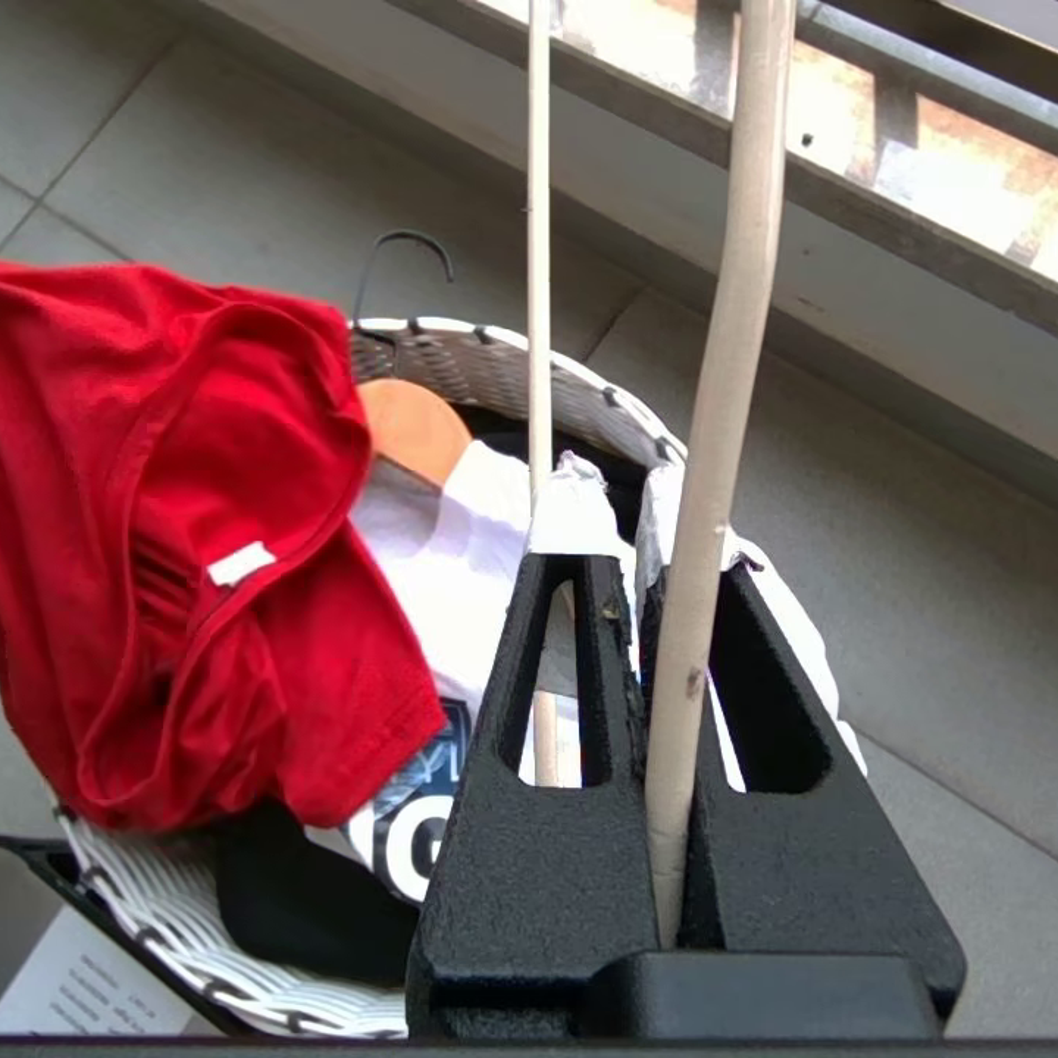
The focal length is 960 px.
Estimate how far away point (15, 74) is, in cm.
104.0
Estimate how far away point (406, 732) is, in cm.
42.7
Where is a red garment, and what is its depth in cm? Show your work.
Position in the image: (99, 416)
Opposite edges: (39, 267), (177, 826)
Apparent size = √((177 - 39)² + (826 - 267)²) = 576 px
True size ≈ 24.7 cm
Depth = focal length · true size / apparent size = 960 · 24.7 / 576 = 41.2 cm
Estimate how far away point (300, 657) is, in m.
0.443
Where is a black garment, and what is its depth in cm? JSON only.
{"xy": [313, 916], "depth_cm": 45.5}
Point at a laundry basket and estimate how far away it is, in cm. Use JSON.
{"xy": [457, 357], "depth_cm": 51.1}
